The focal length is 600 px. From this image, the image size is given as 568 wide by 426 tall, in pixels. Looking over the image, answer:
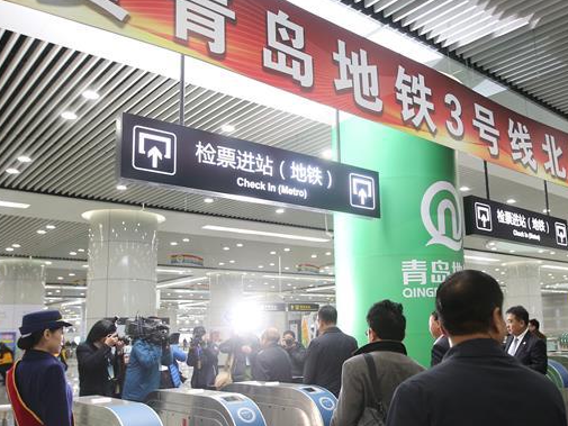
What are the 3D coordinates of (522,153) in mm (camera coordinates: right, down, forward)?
(2630, -657, 6460)

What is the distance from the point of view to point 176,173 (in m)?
4.28

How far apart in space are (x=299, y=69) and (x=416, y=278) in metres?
3.16

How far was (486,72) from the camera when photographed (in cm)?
681

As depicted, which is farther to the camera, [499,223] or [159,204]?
[159,204]

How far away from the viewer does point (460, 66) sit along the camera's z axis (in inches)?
259

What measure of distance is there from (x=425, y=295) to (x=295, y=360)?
356 centimetres

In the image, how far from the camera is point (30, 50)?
20.9ft

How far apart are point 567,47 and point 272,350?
15.4ft

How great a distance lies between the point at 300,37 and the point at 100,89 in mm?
3720

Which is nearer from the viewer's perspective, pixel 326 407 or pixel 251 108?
pixel 326 407

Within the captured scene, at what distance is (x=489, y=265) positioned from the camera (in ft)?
84.9

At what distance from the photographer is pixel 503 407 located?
140cm

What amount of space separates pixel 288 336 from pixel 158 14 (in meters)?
7.41

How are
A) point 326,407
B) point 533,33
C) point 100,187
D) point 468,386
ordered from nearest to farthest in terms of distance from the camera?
point 468,386
point 326,407
point 533,33
point 100,187

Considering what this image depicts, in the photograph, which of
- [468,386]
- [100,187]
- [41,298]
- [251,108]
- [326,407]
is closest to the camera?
[468,386]

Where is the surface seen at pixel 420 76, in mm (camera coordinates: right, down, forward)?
(1222, -1220, 5292)

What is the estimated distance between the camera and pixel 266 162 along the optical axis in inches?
193

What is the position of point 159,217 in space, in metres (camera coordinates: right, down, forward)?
(-2.93, 0.10, 14.25)

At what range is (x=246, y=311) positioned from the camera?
85.4 feet

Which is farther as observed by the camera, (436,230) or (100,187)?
(100,187)

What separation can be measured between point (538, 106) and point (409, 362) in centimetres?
627

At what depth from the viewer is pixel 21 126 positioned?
27.6 ft
